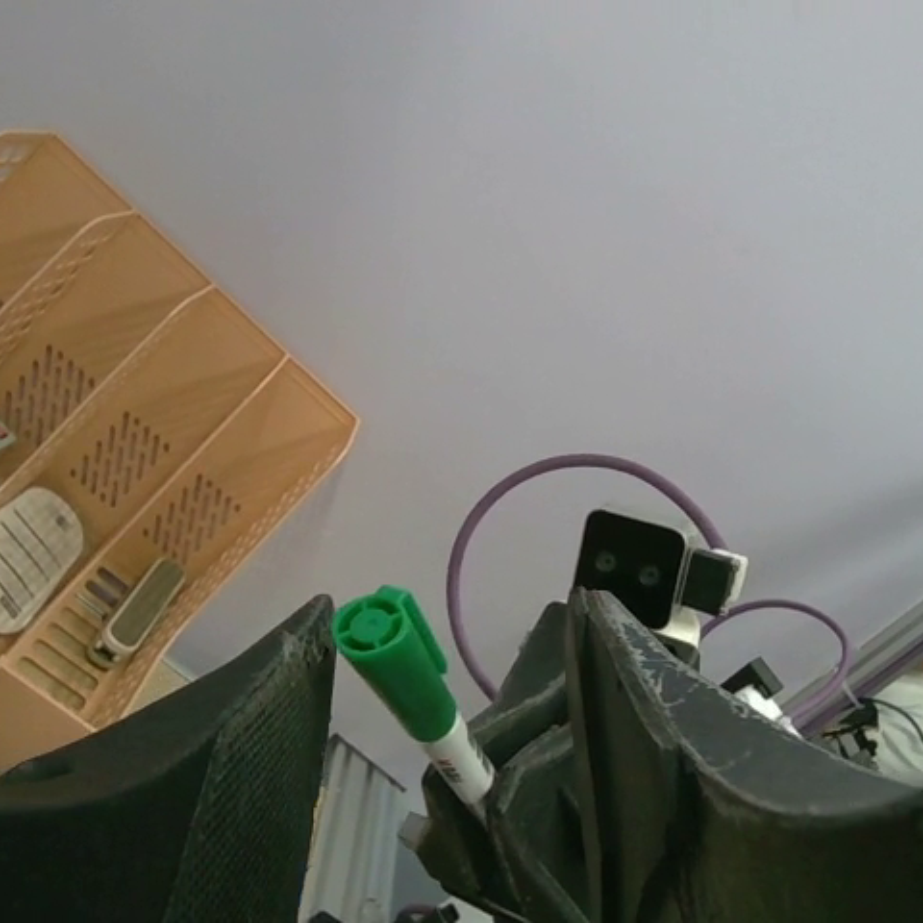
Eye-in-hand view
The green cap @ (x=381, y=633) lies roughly 23mm from the fingertips.
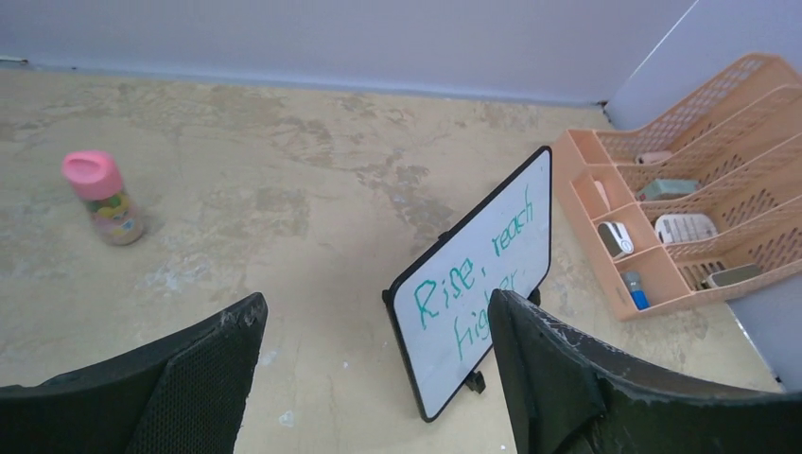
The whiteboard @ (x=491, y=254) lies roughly 316mm from the fingertips.
